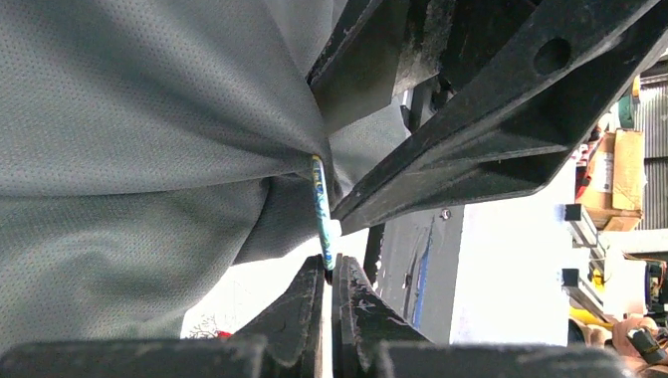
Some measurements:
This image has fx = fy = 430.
Prompt: What's the camera depth reading for the spot at pixel 341,287?
Response: 4.2 inches

Prompt: hey which is further back, the spot at pixel 227,177 or the spot at pixel 467,366
Response: the spot at pixel 227,177

Prompt: Is the spot at pixel 314,275 in excess of 3 inches from the lens?
Response: yes

Prompt: the depth at the spot at pixel 464,235?
Response: 15.5 inches

Prompt: Distance of the spot at pixel 18,4 from the lens?
Response: 4.7 inches

Prompt: how far apart the spot at pixel 227,177 and the spot at pixel 314,275
Response: 2.1 inches

Prompt: Estimate the distance between the camera and the spot at pixel 613,31.
Response: 3.6 inches

Prompt: Not the pixel distance, the real one: how far is the spot at pixel 467,366 from the spot at pixel 464,235?
Response: 15.0 inches

